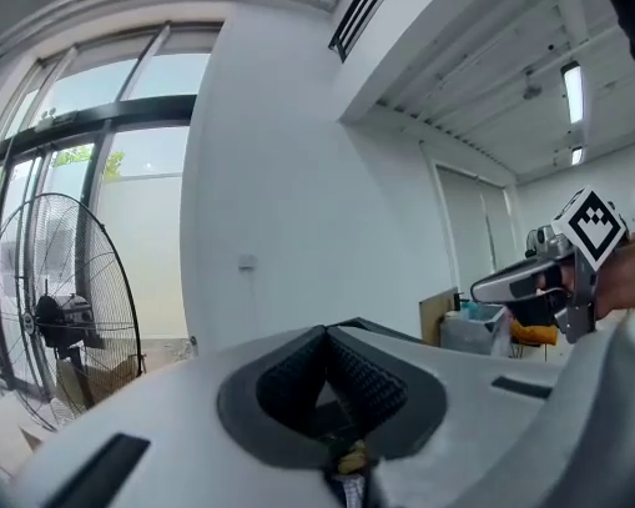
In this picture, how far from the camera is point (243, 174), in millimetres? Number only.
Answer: 1073
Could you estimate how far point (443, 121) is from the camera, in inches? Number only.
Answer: 66.0
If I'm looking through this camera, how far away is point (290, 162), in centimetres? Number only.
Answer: 119.1
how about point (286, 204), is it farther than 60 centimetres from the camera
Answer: Yes
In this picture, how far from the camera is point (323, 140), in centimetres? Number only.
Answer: 130.3
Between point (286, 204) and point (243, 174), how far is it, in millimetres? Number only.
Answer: 332
